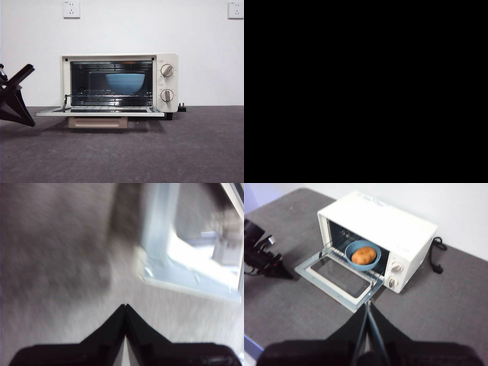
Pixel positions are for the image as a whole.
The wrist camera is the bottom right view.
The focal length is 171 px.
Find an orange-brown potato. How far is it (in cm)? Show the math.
Position in the image: (363, 255)
Endpoints: (352, 255), (376, 255)
Size in the image = 376 - 352 = 24 px
Physical size: about 8.3 cm
Distance from the camera = focal length * physical size / size in the image = 171 * 8.3 / 24 = 59.1 cm
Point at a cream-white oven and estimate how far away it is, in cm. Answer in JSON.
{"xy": [377, 240], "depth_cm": 50.9}
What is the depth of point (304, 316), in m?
0.560
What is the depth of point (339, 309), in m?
0.587
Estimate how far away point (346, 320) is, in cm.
56.4
